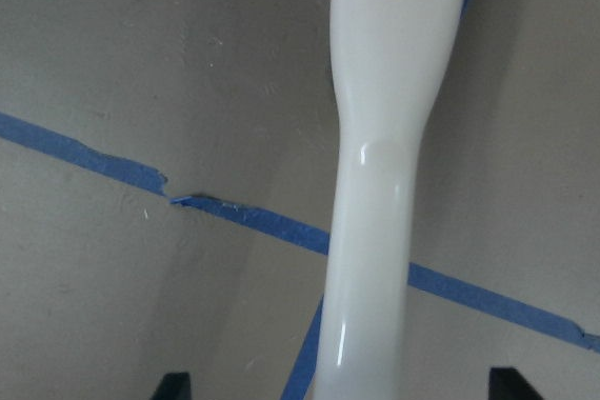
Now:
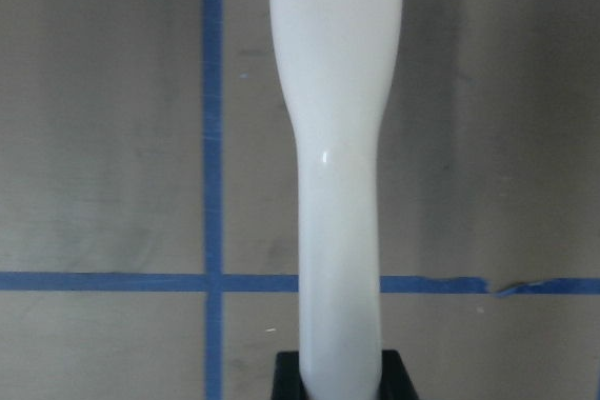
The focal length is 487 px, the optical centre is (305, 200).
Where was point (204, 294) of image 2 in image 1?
out of view
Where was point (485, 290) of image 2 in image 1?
[160, 189]
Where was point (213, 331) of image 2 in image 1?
out of view
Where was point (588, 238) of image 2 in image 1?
[313, 169]
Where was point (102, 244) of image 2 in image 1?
out of view
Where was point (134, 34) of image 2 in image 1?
out of view
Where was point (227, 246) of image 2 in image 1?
out of view
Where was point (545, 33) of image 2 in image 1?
out of view
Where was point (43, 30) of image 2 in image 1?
out of view
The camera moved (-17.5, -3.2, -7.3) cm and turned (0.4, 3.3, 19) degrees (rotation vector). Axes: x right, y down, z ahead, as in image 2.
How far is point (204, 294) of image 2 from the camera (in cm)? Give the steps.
Match in image 1: out of view, so can't triangulate
Depth ≈ 26.3 cm
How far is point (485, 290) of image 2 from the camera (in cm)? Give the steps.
Match in image 1: (160, 189)
Lens distortion: small
Corrected for the turn = (160, 189) rotated by (-0.4, -3.3, -19) degrees = (134, 246)
Disparity in x = 134 − 485 = -351 px
Pixels from centre = 134 − 305 = -171 px
Depth = (focal length × move right − pixels from centre × move ahead) / disparity = (487 × (-17.5) − (-171) × (-7.3)) / (-351) = (-8522.5 − 1248.3) / (-351) = -9770.8 / (-351) = 27.8 cm
